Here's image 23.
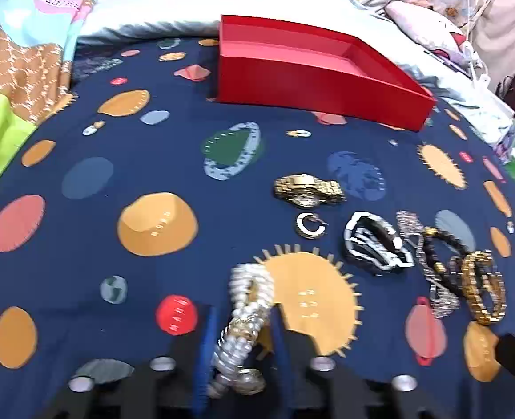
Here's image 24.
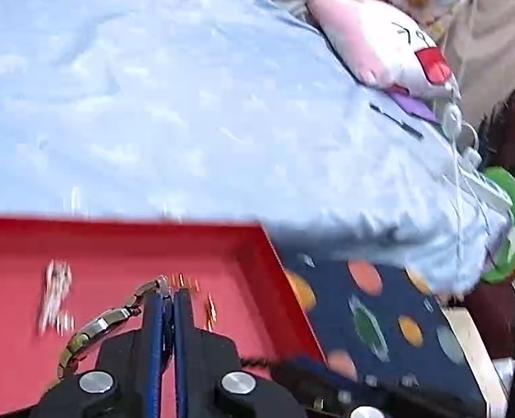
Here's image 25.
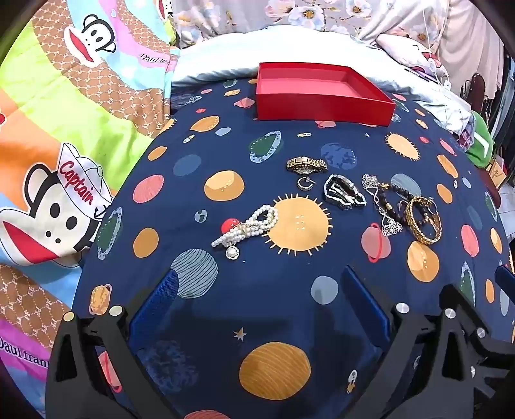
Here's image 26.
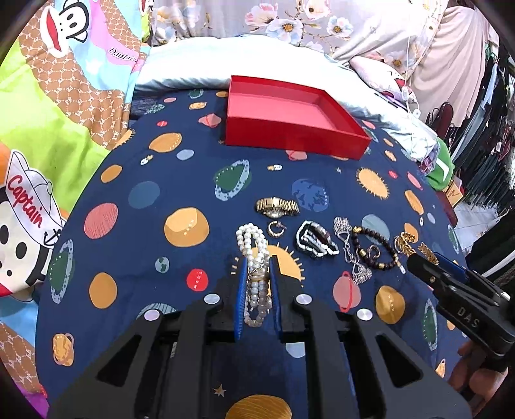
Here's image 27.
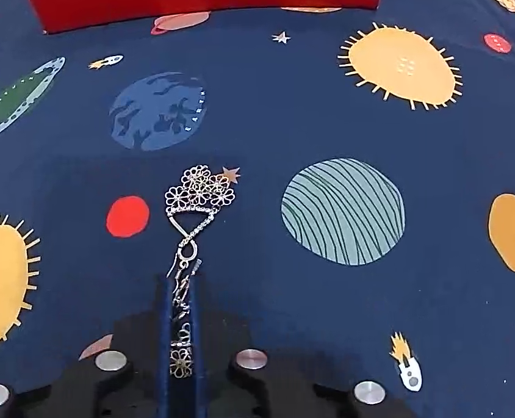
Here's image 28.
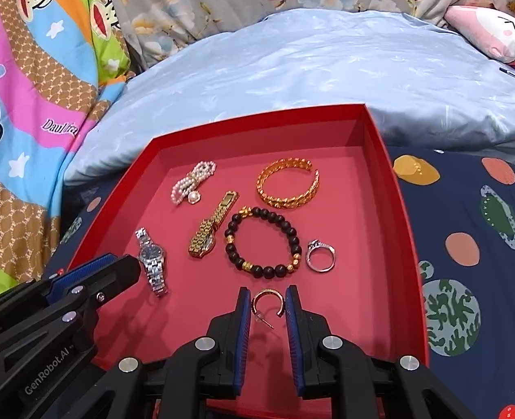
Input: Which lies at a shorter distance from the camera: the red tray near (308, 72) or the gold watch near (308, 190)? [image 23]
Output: The gold watch.
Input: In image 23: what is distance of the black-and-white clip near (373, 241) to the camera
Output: 16 cm.
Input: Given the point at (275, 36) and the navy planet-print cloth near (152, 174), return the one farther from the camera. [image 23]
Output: The point at (275, 36).
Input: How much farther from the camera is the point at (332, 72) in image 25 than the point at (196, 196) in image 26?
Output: 19 cm.
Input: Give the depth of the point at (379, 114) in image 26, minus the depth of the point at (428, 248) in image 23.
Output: 33 cm.
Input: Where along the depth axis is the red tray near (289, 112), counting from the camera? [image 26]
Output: 39 cm.
